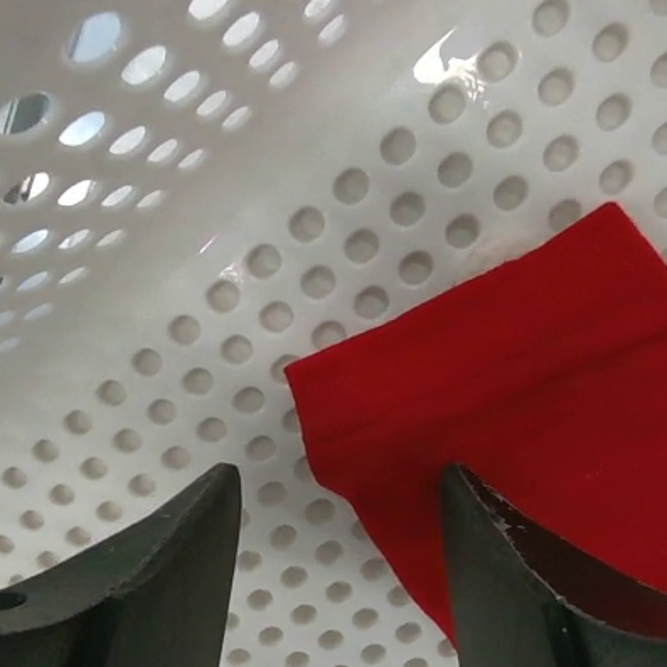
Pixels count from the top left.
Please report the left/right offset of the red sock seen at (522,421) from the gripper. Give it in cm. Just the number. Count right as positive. 4.0
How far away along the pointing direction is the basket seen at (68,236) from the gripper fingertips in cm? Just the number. 0.8
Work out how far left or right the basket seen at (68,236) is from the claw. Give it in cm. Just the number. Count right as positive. -4.3
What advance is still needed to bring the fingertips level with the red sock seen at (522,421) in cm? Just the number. 0.6
